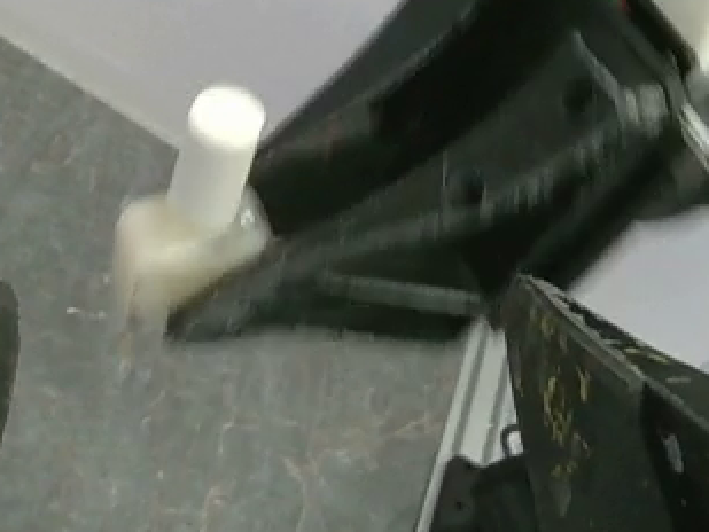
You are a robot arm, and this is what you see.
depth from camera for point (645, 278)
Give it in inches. 35.3 in
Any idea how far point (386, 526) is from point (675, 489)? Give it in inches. 26.3 in
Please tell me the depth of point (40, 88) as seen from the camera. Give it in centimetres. 83.8 cm
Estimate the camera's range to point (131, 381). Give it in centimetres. 69.7 cm
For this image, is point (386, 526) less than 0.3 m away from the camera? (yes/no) no
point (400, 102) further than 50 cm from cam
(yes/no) no
